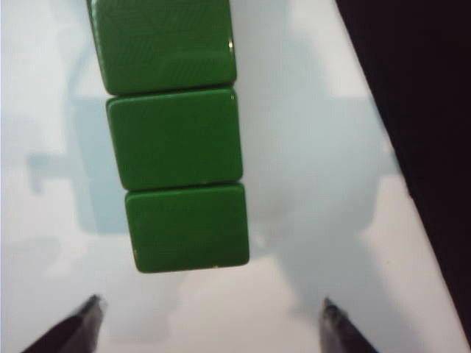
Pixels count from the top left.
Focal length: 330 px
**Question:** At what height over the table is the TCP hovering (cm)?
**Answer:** 7.7cm

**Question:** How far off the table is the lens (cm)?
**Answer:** 15.8cm

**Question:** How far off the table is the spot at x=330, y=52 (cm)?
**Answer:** 0.0cm

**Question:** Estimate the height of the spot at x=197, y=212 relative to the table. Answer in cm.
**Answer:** 4.5cm

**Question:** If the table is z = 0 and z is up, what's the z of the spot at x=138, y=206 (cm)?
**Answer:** 4.4cm

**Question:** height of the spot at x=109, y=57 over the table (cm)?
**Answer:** 4.4cm

